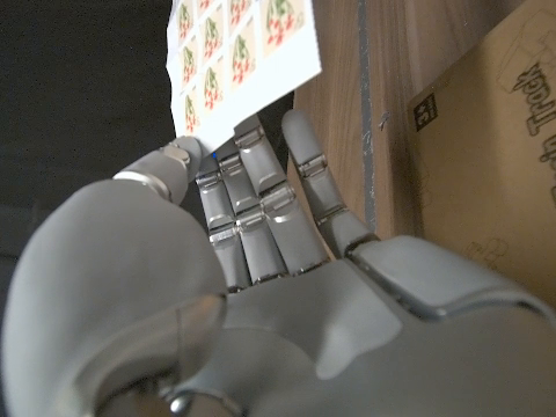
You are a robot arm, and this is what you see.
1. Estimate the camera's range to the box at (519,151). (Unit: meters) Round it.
0.15 m.
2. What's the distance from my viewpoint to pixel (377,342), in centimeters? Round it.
6 cm.
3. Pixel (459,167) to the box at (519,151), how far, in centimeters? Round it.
3 cm.
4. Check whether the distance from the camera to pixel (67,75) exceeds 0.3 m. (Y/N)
Y.
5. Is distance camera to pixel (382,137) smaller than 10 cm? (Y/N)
N.
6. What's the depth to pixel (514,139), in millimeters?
152 mm.
